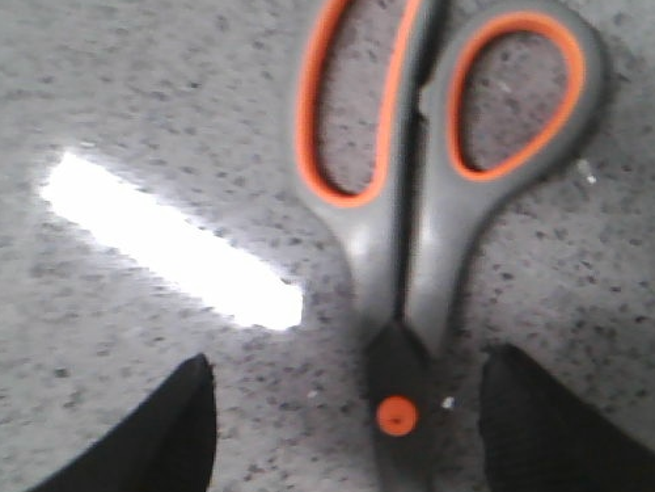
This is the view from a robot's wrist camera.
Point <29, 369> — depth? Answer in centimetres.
Roughly 18.7 cm.
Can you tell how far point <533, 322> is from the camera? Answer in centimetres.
About 16.6 cm.
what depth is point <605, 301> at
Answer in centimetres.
16.3 cm, roughly.
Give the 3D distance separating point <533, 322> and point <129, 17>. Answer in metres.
Just about 0.139 m.
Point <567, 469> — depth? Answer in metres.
Approximately 0.078 m.
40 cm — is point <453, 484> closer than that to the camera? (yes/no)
Yes
